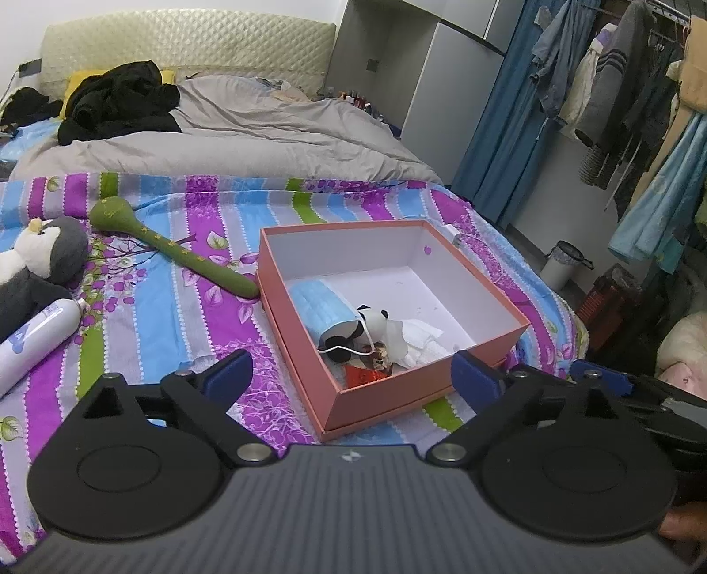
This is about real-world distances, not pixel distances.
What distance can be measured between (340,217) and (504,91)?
7.004 feet

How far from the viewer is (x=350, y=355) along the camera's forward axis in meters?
0.442

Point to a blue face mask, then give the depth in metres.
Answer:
(322, 304), 0.458 metres

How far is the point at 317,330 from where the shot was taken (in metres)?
0.425

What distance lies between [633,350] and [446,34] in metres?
2.103

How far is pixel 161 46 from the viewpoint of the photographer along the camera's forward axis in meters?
1.287

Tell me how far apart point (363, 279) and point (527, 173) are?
2.064 metres

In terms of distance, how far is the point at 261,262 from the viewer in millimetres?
524

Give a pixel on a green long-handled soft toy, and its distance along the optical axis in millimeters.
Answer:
[176, 254], 553 millimeters

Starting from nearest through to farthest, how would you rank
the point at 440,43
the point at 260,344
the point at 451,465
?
the point at 451,465
the point at 260,344
the point at 440,43

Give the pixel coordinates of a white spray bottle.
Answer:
(35, 335)

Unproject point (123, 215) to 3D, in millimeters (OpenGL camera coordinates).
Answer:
(-483, 133, -567)

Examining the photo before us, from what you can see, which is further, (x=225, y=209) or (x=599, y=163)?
(x=599, y=163)

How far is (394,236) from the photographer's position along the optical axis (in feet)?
2.163

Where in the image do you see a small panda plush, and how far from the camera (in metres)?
(374, 319), 0.465 metres

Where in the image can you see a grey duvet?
(264, 132)

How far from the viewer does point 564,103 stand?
3.968 feet

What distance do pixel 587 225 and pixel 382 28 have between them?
200.6 cm

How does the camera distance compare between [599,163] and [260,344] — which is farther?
[599,163]

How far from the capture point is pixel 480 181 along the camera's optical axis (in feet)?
8.025

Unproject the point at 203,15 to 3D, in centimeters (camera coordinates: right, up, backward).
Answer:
(-85.1, 149.7, -128.6)

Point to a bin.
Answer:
(564,264)

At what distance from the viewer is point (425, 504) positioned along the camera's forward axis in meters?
0.044
